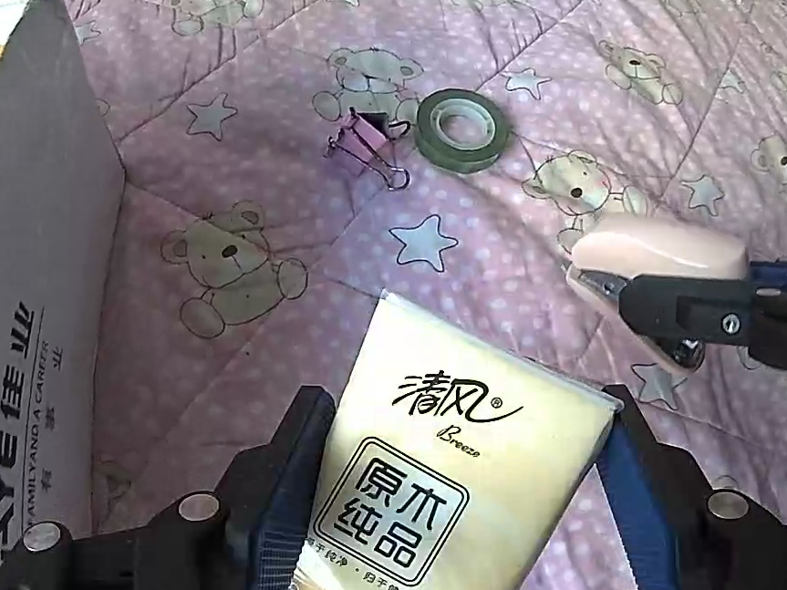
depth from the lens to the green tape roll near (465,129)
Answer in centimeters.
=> 28.5 centimeters
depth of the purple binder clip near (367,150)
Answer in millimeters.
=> 253 millimeters
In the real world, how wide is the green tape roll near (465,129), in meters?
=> 0.050 meters
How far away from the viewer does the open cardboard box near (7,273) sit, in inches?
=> 4.5 inches
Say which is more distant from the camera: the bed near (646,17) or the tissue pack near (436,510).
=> the bed
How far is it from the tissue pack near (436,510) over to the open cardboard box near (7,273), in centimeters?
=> 12.7 centimeters
